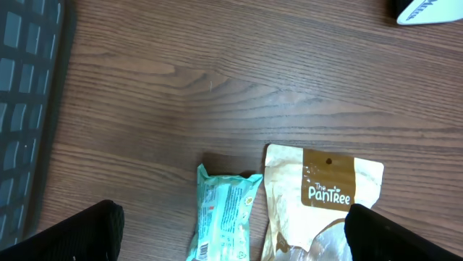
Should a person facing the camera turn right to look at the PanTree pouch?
no

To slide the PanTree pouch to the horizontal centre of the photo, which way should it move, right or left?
left

